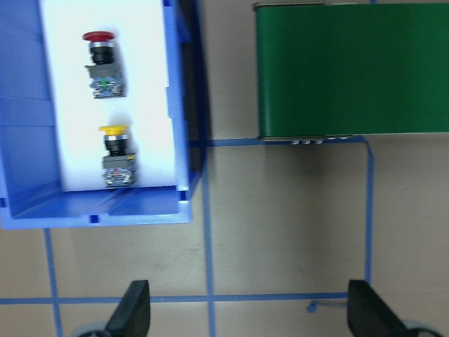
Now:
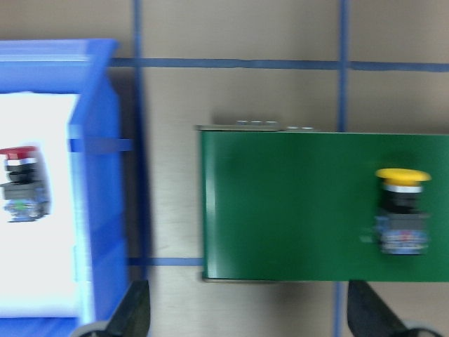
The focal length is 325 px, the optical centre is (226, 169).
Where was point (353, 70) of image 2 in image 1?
out of view
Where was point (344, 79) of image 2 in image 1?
out of view
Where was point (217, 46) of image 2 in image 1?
out of view
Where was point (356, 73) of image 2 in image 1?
out of view
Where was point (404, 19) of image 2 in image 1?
out of view
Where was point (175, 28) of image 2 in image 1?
out of view
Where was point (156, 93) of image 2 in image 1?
out of view
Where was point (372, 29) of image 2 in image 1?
out of view
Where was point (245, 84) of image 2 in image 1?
out of view
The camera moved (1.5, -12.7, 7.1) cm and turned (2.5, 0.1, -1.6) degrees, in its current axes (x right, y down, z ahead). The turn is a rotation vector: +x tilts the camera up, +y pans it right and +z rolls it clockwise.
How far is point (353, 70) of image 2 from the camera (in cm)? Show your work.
Same point in image 1: out of view, so can't triangulate
Depth: about 37.7 cm
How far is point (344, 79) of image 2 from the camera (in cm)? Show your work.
Same point in image 1: out of view, so can't triangulate
Depth: about 37.8 cm
